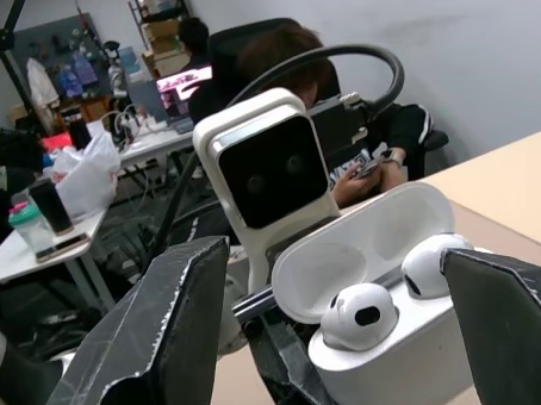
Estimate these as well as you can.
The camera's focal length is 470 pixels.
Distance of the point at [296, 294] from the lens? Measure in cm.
Approximately 15.3 cm.
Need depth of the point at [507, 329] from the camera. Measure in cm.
Approximately 7.4 cm.
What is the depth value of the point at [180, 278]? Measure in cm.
Approximately 7.3 cm.
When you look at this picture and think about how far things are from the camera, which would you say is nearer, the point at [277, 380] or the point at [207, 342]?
The point at [207, 342].
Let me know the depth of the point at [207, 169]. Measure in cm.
Approximately 18.4 cm.
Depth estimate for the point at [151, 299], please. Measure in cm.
Approximately 6.9 cm.
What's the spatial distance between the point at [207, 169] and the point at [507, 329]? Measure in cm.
Approximately 13.1 cm.
